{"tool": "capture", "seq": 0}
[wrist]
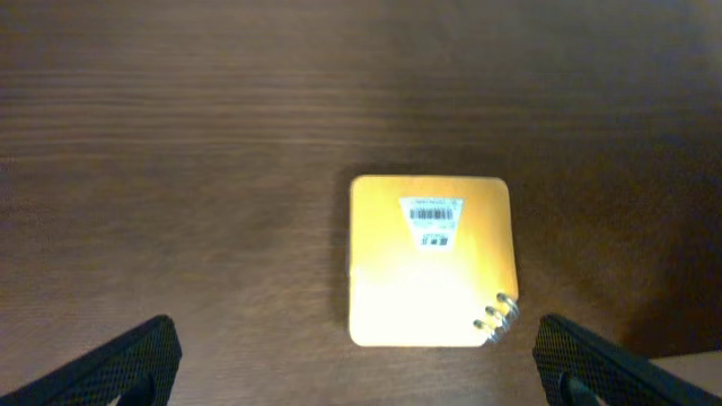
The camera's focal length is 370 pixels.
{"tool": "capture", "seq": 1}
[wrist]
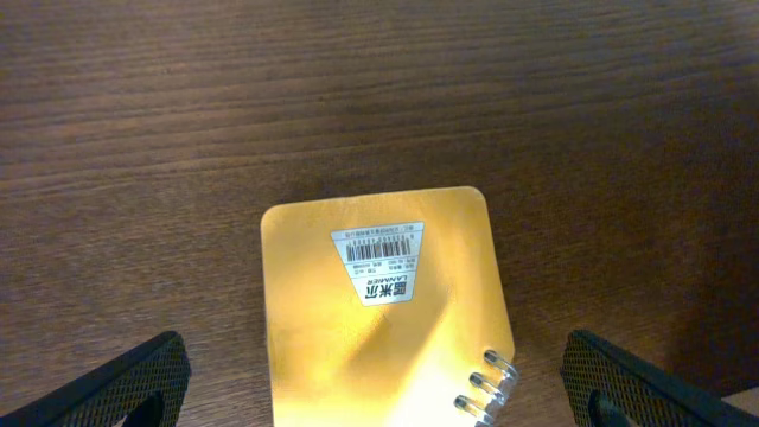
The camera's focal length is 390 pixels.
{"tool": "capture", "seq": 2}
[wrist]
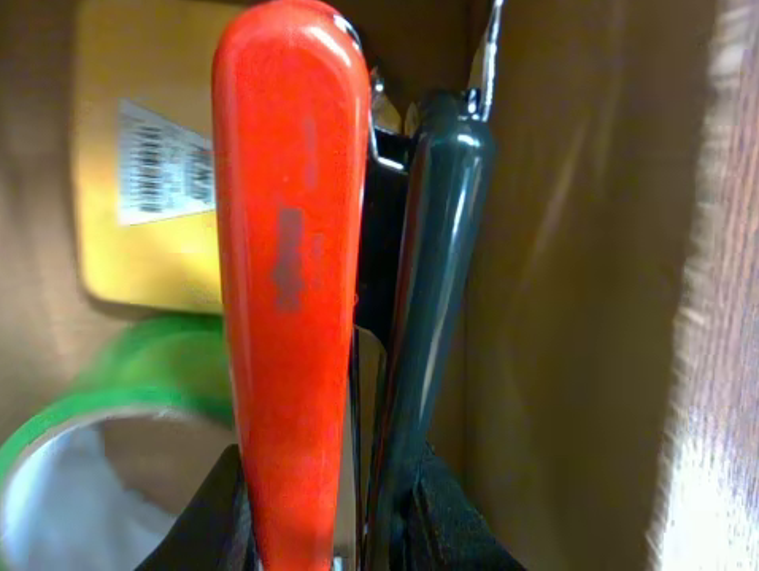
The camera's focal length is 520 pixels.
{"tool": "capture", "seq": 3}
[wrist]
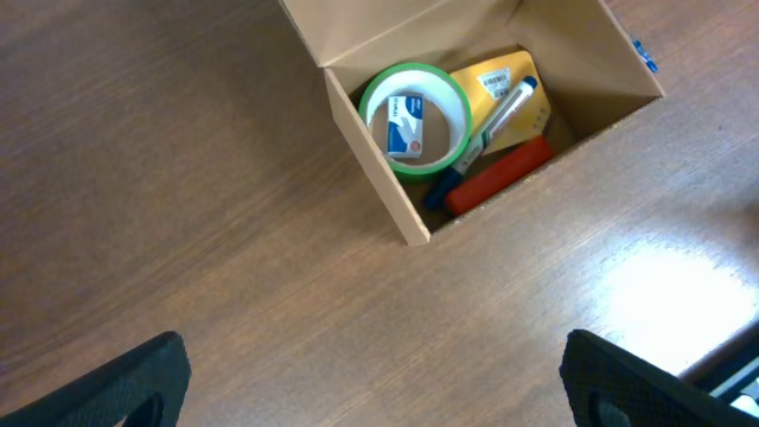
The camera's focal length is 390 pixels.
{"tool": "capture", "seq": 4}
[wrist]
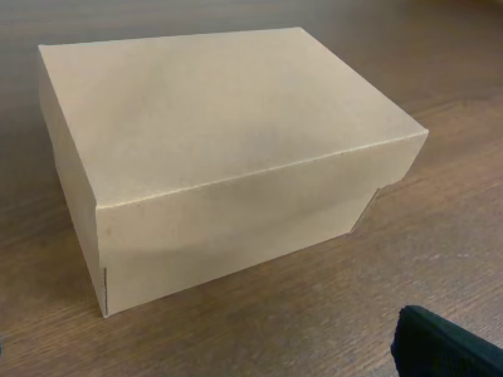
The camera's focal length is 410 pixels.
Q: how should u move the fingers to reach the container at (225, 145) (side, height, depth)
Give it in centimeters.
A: About 1 centimetre right, 0 centimetres up and 12 centimetres forward.
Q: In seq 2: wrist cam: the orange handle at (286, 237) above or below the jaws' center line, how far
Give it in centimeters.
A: That's 5 centimetres up, gripper frame.
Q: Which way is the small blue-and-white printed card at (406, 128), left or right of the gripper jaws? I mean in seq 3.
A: Right for the small blue-and-white printed card at (406, 128).
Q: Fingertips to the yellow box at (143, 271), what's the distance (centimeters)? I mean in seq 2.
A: 8 centimetres in a straight line.
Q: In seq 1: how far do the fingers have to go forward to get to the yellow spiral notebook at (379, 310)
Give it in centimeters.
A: That'd be 3 centimetres.
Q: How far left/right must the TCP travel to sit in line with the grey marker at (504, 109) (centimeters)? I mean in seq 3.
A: Looks like 11 centimetres right.
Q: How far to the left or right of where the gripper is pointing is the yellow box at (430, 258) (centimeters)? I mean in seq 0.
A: 3 centimetres right to line up with the yellow box at (430, 258).
